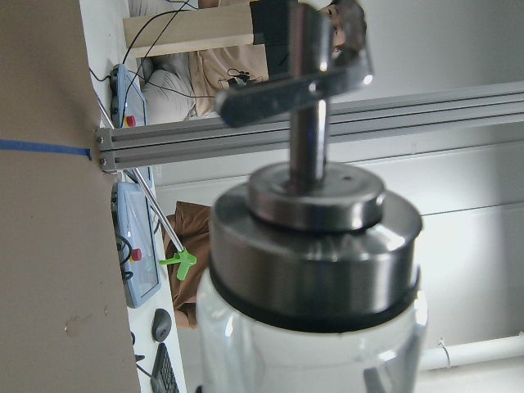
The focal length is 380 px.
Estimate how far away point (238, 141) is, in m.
0.577
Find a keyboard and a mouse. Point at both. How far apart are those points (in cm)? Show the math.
Keyboard: pixel (162, 381), depth ≈ 103.1 cm
Mouse: pixel (160, 327), depth ≈ 107.3 cm
Difference in the image plane ≈ 13.2 cm
Depth difference = 107.3 - 103.1 = 4.2 cm
Total distance = √(difference in the image plane² + depth difference²) = √(13.2² + 4.2²) = 13.9 cm
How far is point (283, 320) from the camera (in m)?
0.172
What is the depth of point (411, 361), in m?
0.202
